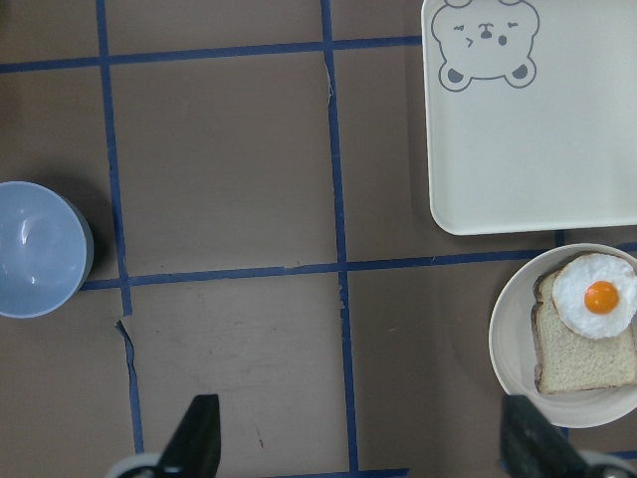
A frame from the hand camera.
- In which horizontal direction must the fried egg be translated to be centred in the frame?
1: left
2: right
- 1: left
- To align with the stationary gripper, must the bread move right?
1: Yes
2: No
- 2: No
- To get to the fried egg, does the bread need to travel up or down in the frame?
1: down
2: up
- 2: up
